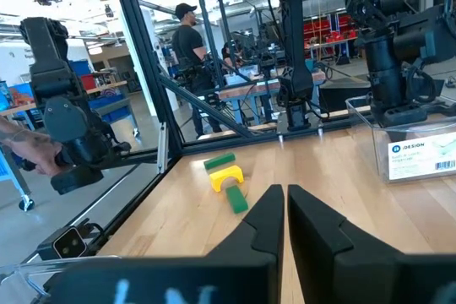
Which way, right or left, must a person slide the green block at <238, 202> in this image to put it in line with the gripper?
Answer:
right
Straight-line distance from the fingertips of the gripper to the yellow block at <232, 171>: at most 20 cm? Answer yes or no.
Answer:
No
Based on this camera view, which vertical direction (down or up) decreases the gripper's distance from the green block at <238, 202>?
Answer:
down
